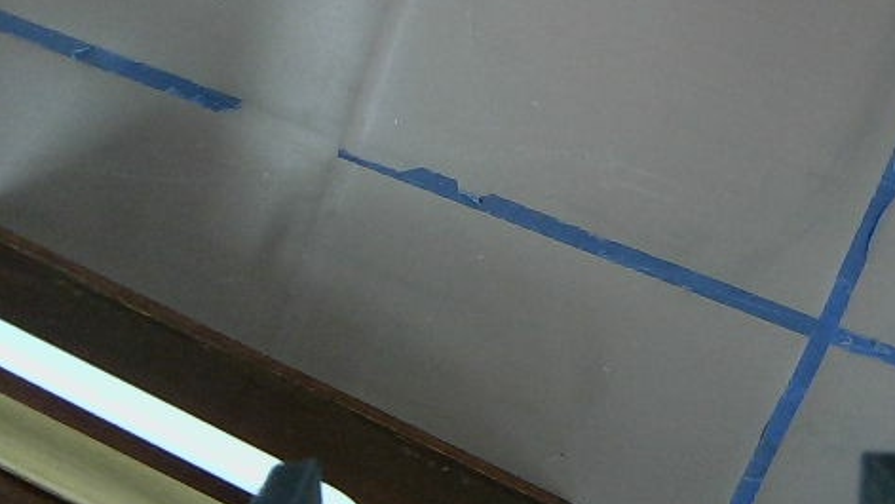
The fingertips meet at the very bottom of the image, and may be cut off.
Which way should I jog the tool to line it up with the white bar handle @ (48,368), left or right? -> left
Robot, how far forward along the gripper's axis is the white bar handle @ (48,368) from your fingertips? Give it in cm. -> 12 cm
